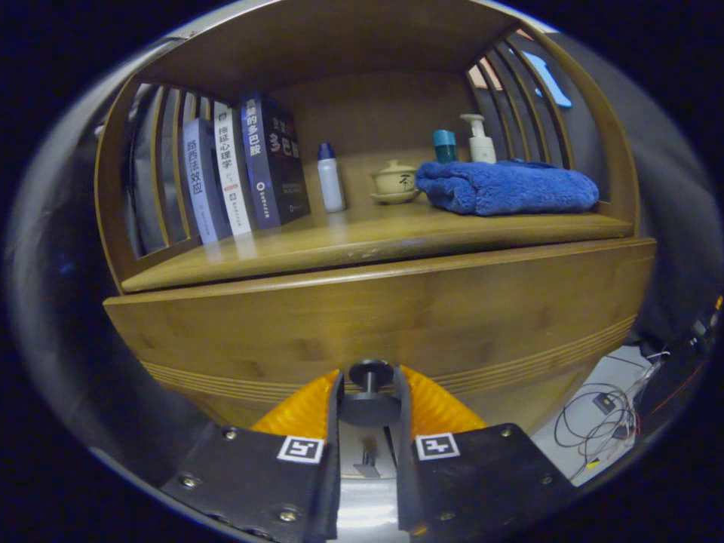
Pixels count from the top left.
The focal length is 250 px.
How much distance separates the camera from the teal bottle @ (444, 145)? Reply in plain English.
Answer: I'd estimate 34.6 cm.
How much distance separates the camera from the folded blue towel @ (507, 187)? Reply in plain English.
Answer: I'd estimate 15.7 cm.
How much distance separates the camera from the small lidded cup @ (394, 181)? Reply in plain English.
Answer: I'd estimate 34.4 cm.
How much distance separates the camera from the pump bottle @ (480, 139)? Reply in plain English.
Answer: I'd estimate 33.9 cm.
